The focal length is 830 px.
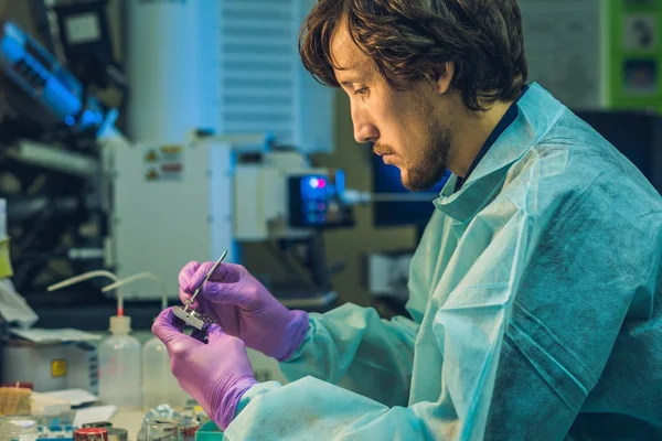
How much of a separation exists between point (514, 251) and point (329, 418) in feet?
1.02

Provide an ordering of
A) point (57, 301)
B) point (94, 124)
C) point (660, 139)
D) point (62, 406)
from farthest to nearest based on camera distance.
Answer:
1. point (660, 139)
2. point (94, 124)
3. point (57, 301)
4. point (62, 406)

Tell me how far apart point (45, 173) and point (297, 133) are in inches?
60.1

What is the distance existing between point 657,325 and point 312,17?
68cm

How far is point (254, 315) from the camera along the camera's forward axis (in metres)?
1.41

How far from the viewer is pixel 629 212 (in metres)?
1.05

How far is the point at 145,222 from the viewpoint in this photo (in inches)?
103

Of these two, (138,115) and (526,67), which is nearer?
(526,67)

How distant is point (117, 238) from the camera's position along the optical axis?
2.60 metres

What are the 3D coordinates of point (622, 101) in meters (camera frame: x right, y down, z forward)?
(1.55, -0.63, 4.39)

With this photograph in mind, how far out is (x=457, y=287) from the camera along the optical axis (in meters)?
1.02

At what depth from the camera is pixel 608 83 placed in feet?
14.5

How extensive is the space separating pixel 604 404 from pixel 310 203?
165cm

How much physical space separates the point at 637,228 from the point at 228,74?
3.03m

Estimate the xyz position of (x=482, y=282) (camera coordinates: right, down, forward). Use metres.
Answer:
(0.18, 0.07, 0.98)

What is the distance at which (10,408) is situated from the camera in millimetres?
1417

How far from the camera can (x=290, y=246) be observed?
2.96m

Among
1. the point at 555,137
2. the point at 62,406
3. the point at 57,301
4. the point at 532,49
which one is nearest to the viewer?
the point at 555,137

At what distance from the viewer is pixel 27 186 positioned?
8.97 feet

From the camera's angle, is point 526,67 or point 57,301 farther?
point 57,301

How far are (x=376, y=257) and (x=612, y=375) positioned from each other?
9.28 feet

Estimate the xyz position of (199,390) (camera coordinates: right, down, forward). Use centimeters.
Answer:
(-18, 23, 112)

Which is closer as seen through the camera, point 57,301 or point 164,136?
point 57,301
